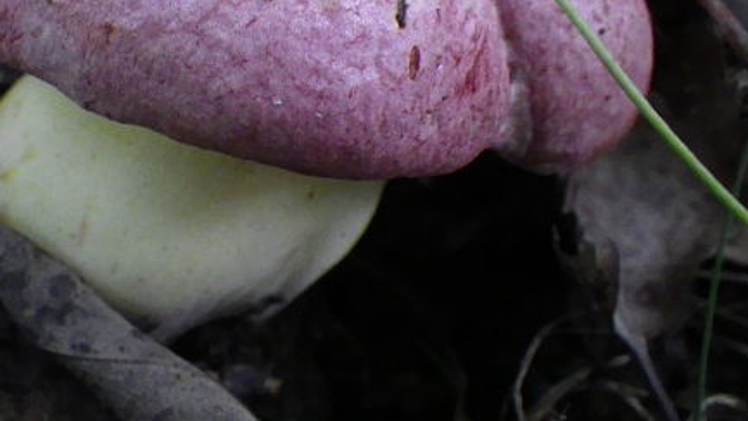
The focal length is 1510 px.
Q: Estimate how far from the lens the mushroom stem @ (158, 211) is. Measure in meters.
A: Roughly 0.198 m from the viewpoint.
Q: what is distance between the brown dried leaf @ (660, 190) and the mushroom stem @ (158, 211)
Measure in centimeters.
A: Around 7.8 cm, point to point.
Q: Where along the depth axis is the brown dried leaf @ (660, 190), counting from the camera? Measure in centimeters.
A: Depth: 22.4 cm.
